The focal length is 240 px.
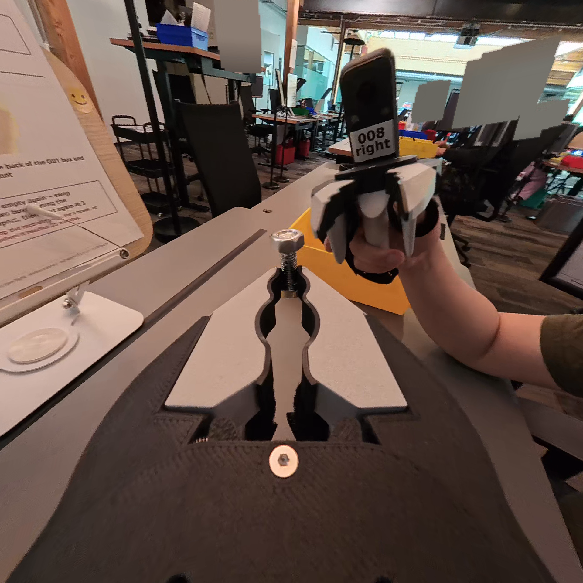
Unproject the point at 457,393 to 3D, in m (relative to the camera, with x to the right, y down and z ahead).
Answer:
(0.248, 0.153, 0.366)

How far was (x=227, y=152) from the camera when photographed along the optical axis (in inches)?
39.80

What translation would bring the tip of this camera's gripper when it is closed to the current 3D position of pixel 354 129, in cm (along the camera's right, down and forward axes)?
(6.0, -13.9, 7.9)

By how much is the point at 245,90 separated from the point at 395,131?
16.989 feet

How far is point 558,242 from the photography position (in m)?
2.931

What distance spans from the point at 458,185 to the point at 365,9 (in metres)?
5.269

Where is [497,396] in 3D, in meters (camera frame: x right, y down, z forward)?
(0.315, 0.161, 0.373)

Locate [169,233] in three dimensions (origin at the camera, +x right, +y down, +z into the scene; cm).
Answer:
(-96.6, -45.5, 193.3)

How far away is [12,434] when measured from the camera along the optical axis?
0.270 meters

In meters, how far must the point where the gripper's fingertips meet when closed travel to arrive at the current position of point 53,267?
0.279

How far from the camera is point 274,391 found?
0.341 metres

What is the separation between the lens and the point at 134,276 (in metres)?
0.503

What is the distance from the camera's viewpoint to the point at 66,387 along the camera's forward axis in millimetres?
316

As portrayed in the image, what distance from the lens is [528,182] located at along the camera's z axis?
11.394 ft

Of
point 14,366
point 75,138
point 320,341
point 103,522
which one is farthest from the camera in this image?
point 14,366

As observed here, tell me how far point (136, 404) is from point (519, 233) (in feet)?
13.783

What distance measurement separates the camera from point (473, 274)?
2095mm

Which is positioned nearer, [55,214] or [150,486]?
[150,486]

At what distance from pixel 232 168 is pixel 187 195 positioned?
172.9cm

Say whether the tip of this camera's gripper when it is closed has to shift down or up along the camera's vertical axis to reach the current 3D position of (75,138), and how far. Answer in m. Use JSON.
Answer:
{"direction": "up", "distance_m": 0.163}

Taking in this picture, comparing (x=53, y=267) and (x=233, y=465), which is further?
(x=53, y=267)

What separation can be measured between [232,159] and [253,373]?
45.71 inches

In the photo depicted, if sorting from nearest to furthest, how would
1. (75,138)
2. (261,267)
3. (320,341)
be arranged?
(320,341) < (75,138) < (261,267)

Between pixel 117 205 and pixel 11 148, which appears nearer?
pixel 11 148

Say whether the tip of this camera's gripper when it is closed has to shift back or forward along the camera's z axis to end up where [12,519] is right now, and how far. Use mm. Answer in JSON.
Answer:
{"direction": "forward", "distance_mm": 66}

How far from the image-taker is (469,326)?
1.100 feet

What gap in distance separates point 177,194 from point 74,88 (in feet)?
8.268
